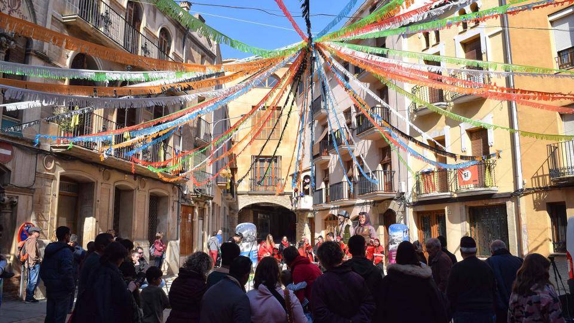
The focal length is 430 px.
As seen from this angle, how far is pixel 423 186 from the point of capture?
18.0 metres

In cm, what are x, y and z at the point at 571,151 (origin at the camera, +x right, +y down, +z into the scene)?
(909, -32, 1382)

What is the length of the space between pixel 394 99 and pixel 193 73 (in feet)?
48.7

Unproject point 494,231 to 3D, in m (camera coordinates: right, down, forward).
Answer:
(7.58, 2.57, 15.82)

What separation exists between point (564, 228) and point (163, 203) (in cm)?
1455

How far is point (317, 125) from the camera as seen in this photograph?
93.9 ft

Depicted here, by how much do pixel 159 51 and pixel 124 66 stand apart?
85.7 inches

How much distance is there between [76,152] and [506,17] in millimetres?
14610

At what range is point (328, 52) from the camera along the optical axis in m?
7.95

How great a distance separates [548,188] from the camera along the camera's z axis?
14.0 meters

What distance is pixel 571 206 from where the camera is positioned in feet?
44.0

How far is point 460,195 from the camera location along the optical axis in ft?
54.0

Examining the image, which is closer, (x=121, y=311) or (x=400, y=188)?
(x=121, y=311)

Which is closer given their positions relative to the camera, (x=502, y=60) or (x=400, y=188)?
(x=502, y=60)

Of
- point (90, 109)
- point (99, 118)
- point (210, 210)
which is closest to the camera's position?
point (90, 109)

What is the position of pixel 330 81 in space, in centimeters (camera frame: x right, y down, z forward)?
(275, -510, 2739)

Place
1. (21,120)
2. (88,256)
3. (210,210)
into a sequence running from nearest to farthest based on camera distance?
(88,256), (21,120), (210,210)

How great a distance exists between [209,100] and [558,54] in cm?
1267

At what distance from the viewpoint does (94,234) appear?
13.2 metres

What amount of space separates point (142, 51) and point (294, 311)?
46.3 feet

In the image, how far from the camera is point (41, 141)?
449 inches

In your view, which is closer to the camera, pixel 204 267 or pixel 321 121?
pixel 204 267

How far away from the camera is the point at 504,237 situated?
50.5ft
